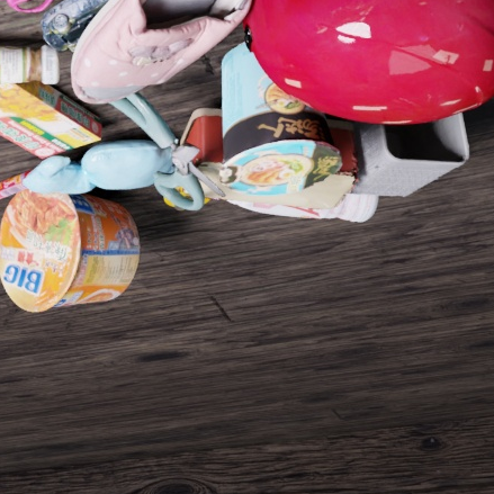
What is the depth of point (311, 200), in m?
1.00
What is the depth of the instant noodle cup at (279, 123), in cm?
93.9
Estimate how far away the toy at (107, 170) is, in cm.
110.0
